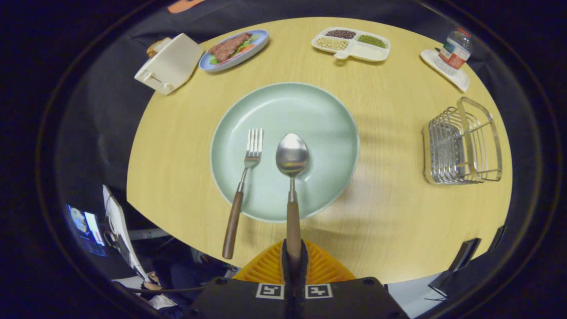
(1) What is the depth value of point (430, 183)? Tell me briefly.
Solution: Somewhere near 154 mm.
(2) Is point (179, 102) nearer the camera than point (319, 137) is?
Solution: No
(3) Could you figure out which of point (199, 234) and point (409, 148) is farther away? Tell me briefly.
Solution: That's point (199, 234).
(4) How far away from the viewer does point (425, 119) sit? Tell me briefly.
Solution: Roughly 174 mm.
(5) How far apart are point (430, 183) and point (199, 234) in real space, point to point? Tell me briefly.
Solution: About 391 mm.
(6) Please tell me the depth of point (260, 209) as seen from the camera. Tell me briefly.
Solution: It's about 205 mm away.
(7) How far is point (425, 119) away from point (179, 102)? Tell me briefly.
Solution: 548 mm or so.
